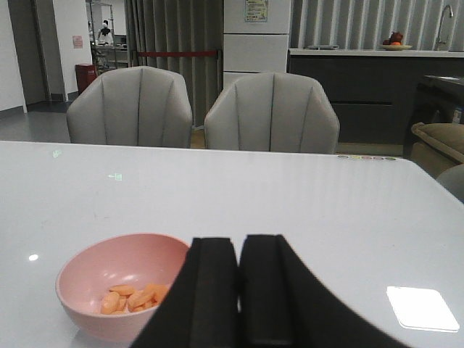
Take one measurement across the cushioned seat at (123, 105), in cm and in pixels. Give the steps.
Physical size: about 43.9 cm
Edges: (72, 103), (190, 108)
Size in pixels = sqrt((190 - 72)^2 + (108 - 103)^2) = 118 px
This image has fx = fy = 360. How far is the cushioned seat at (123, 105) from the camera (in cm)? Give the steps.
Depth = focal length * physical size / size in pixels = 360 * 43.9 / 118 = 133.9 cm
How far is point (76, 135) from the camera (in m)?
1.347
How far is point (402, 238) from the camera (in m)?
0.534
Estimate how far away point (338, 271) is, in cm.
45.4
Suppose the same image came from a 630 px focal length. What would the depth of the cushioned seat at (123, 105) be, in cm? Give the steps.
Depth = focal length * physical size / size in pixels = 630 * 43.9 / 118 = 234.4 cm
